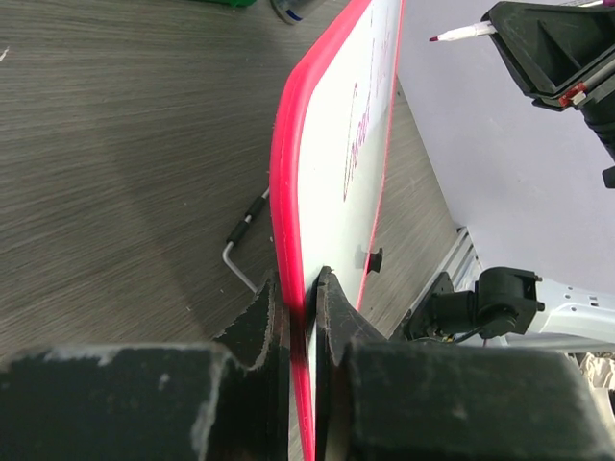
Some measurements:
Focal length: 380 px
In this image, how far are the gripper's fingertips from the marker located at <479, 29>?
About 27.0cm.

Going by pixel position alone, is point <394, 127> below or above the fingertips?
Above.

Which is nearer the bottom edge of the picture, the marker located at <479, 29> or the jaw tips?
The jaw tips.

